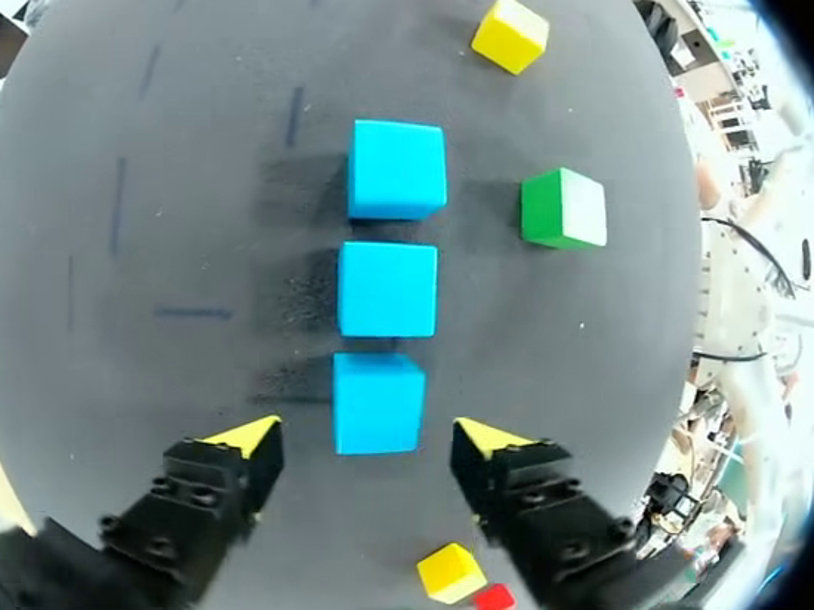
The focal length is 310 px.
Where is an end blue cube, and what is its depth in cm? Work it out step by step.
Position in the image: (378, 403)
Edges: (332, 404), (424, 404)
Apparent size = 424 - 332 = 92 px
Physical size ~ 3.2 cm
Depth = focal length * physical size / apparent size = 310 * 3.2 / 92 = 10.8 cm
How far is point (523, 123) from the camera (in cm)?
12.8
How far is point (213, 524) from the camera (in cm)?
5.1
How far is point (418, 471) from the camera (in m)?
0.140
